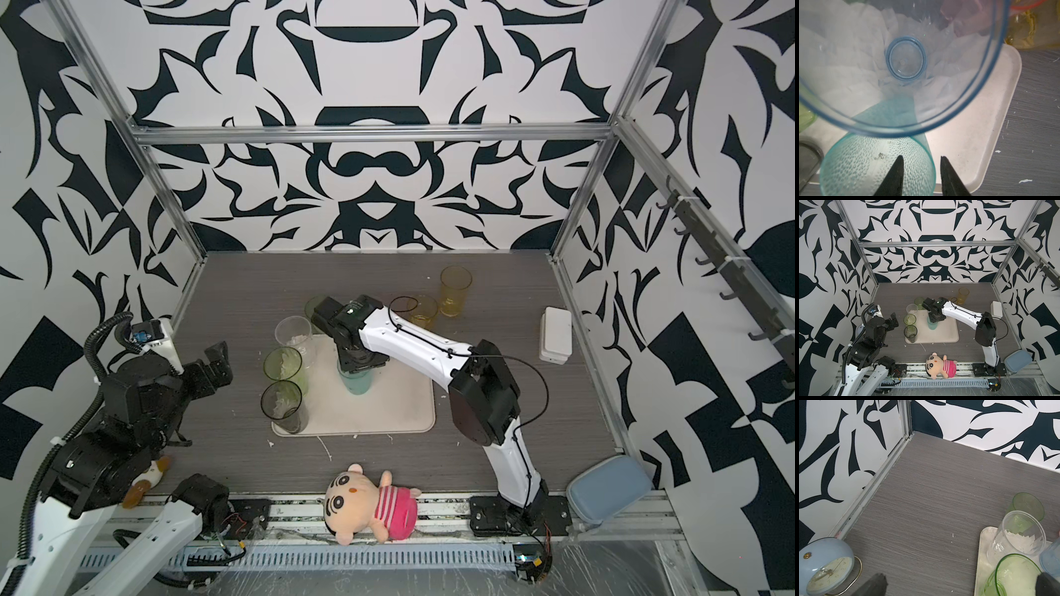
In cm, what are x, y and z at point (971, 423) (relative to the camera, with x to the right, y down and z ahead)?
(15.9, -26.0, 55.2)

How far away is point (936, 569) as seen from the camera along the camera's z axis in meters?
0.357

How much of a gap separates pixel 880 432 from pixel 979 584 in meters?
0.488

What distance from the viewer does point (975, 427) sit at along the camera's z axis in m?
0.558

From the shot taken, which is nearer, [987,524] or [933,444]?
[987,524]

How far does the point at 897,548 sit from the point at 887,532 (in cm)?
4.7

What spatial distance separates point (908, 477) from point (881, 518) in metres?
0.147

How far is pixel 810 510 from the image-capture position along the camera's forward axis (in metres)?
0.391

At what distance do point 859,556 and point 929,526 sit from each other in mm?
163

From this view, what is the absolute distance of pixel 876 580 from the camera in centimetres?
9.5

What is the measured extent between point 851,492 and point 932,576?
30.9 centimetres

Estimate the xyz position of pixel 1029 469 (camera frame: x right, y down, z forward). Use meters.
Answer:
(0.391, -0.105, 0.548)

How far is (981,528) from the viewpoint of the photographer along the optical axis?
410mm

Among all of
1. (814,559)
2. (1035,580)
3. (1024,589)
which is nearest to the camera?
(1035,580)

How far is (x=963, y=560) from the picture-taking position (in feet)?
1.200

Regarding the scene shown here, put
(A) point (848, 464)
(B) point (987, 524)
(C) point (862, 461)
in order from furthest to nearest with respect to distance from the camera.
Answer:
(C) point (862, 461), (A) point (848, 464), (B) point (987, 524)

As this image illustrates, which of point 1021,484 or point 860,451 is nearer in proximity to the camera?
point 860,451

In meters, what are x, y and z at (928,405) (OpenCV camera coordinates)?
(0.001, -0.313, 0.571)

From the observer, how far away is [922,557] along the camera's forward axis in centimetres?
37.3

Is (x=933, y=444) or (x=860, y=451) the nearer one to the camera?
(x=860, y=451)

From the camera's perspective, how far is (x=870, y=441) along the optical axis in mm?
495

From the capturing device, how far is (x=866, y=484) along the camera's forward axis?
0.523 m

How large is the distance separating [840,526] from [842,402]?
28.0cm
